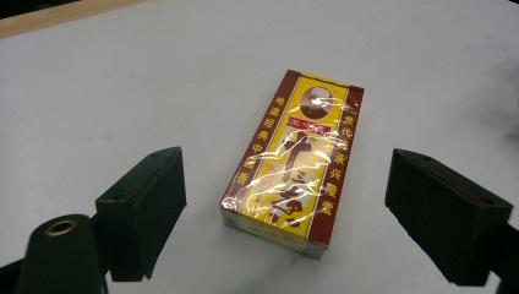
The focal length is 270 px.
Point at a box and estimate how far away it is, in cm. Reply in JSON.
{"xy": [294, 163], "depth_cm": 15.2}
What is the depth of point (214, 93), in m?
0.22
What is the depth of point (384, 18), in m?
0.29
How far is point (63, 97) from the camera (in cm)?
21.4
